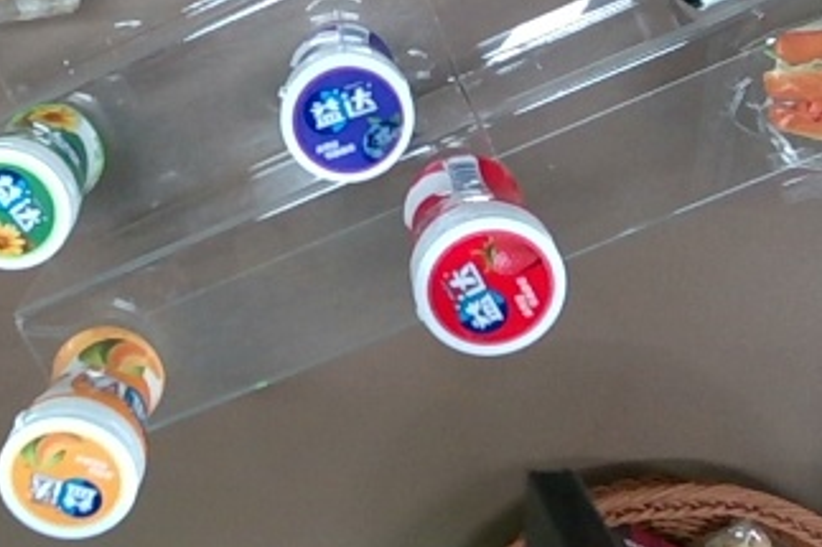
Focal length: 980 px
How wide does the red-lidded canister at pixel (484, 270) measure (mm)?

52 millimeters.

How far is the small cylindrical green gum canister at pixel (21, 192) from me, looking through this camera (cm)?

41.0 centimeters.

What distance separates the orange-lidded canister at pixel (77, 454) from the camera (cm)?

37.2 centimeters.

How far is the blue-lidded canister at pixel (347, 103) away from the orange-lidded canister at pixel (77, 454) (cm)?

17.2 centimeters.

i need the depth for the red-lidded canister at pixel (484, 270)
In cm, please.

34.8 centimeters.

